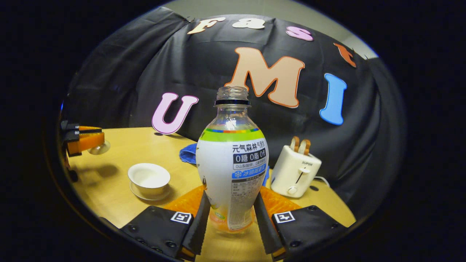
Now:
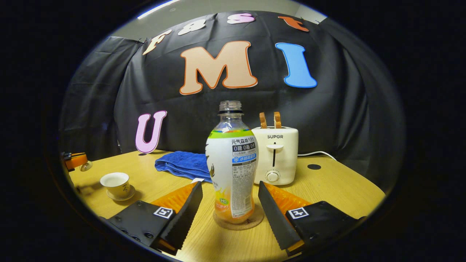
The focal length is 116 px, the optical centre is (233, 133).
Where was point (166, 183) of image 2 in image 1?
[193, 178]
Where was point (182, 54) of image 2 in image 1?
[236, 50]
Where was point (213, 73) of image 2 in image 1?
[263, 82]
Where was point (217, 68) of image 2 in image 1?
[268, 79]
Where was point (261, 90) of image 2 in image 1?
[298, 113]
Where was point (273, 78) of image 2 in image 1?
[312, 106]
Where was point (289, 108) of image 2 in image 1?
[313, 137]
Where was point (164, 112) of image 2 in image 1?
[195, 99]
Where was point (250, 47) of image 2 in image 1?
[303, 69]
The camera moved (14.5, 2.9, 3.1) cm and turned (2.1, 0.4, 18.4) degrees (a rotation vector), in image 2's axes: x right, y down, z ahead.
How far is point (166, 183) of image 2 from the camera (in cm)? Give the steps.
Match in image 1: (193, 178)
Lens distortion: too large to triangulate
Depth ≈ 29.8 cm
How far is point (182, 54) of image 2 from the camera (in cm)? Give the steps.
Match in image 1: (236, 50)
Lens distortion: too large to triangulate
Depth ≈ 47.6 cm
